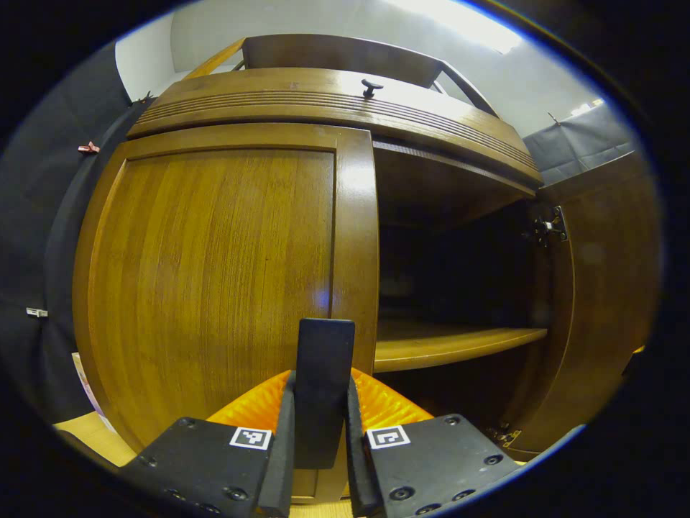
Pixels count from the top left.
The distance from the camera to the surface at (428, 281) exceeds that to the surface at (461, 176) by 32.6 cm.
From the viewpoint of this photo, the surface at (172, 262) is 13.7 cm away.
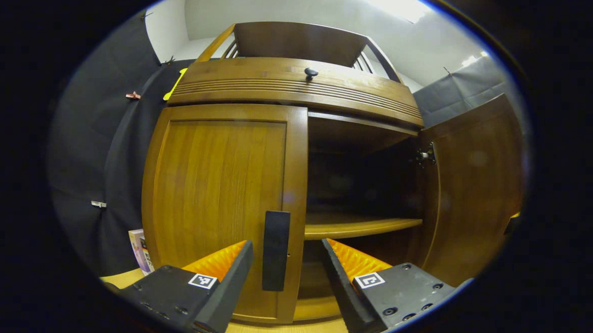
The distance from the camera to the surface at (416, 202) exceeds that to the surface at (176, 113) by 6.8 cm.
From the viewpoint of this photo, the surface at (287, 281) is 19.8 cm away.
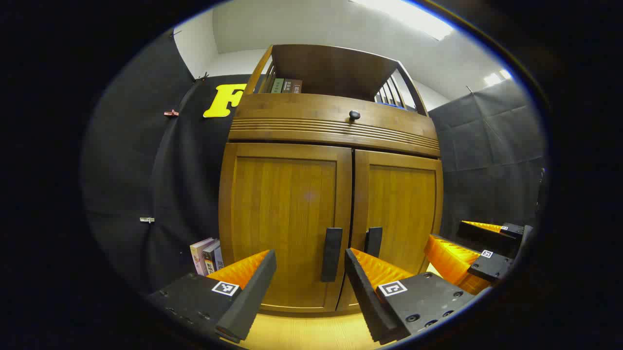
The distance from the camera to the surface at (372, 170) exceeds that to the surface at (242, 280) by 24.7 cm.
From the viewpoint of this photo, the surface at (322, 125) is 33.2 cm away.
